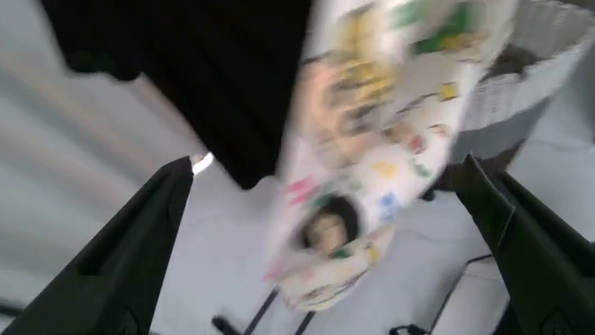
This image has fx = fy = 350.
Query: I'd like the distance from the camera to the point at (573, 88). Roughly is fine.
Result: Roughly 45 inches.
Query: Depth to the point at (224, 213), please. Roughly is fine.
Result: 53 inches from the camera.
Query: Could you work out the distance between the point at (224, 213) and the point at (573, 88)? Roughly is fine.
Result: Roughly 50 inches in a straight line.
